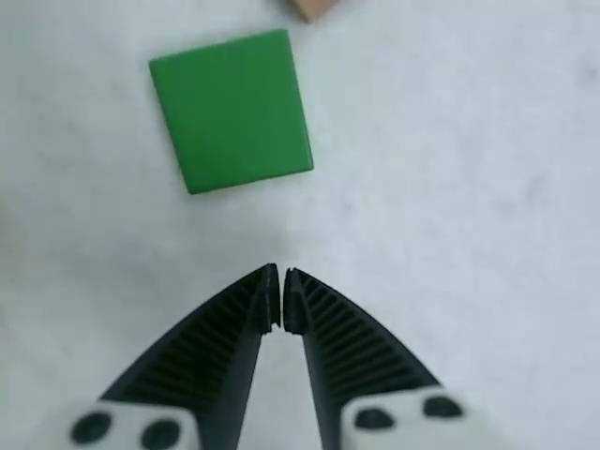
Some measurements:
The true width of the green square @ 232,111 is 3.5 centimetres.
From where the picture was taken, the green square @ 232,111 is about 10.8 centimetres away.
